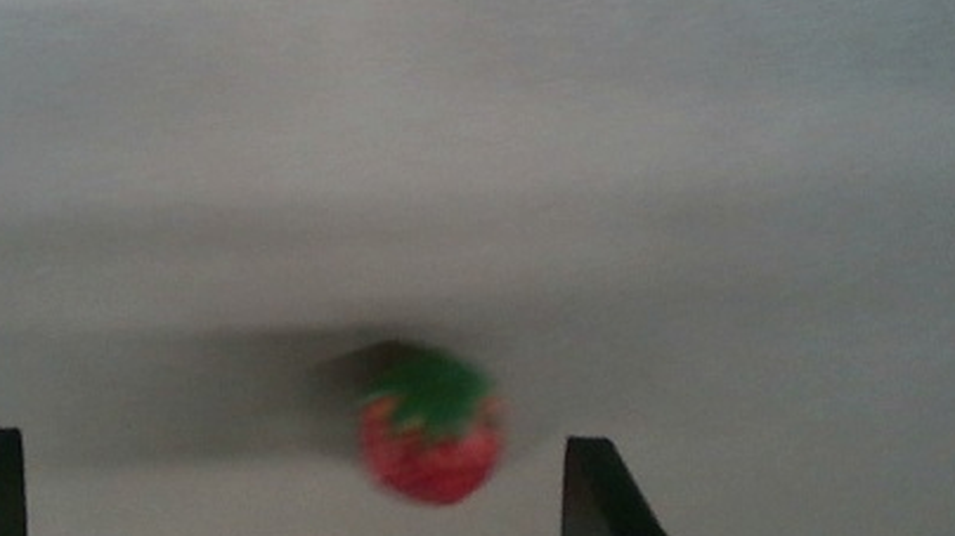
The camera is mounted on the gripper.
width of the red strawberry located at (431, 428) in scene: 1.2 inches
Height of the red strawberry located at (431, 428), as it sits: 1.1 inches
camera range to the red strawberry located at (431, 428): 7.3 inches
